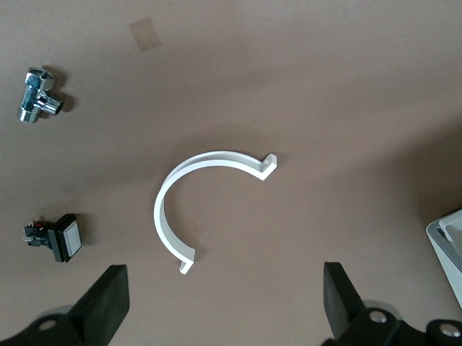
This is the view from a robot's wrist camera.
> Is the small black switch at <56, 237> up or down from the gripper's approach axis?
To aim directly at the small black switch at <56, 237>, the end effector must shift, in its own frame, down.
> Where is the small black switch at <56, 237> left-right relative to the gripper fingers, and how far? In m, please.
My estimate is 0.218 m left.
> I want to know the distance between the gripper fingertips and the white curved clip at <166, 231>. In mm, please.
Around 269 mm to the white curved clip at <166, 231>.
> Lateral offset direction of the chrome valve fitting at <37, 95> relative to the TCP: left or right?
The answer is left.
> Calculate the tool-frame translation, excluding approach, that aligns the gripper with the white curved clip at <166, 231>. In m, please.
In the gripper frame, pointing the fingers straight at the white curved clip at <166, 231> calls for a shift of 0.093 m left and 0.067 m down.
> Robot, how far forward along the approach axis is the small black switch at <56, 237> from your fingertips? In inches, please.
8.7 in from the fingertips.
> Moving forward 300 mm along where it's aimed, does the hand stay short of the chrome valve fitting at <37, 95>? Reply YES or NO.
NO
